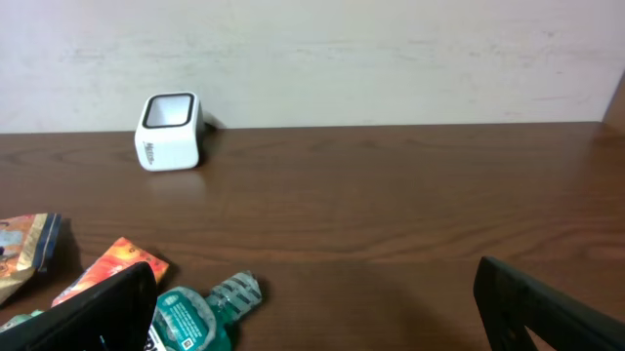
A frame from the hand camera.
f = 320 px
Which half, bottom or top, does the snack bag at x=29, y=232 occupy after the frame is given a three-quarter turn anticlockwise?
[A] top
[B] bottom
Answer: A
To crop the teal mouthwash bottle at x=191, y=317 out of the photo while keeping the orange snack pack at x=122, y=254, which edge should you trim from: bottom or top?
[A] top
[B] bottom
Answer: B
